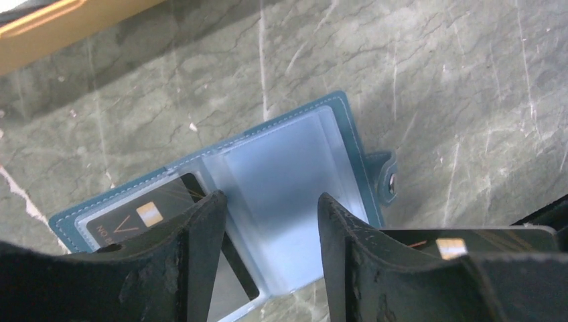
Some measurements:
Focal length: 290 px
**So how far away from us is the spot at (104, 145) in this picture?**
5 inches

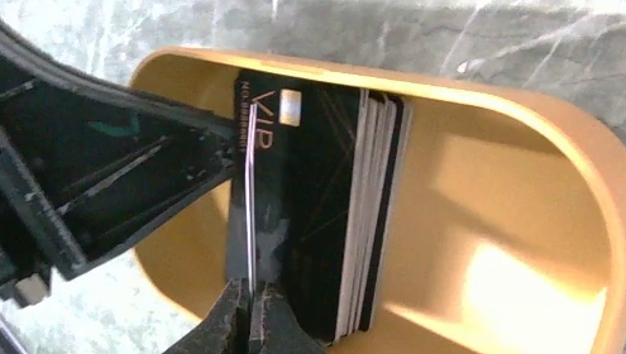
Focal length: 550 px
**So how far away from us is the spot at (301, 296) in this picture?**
7 inches

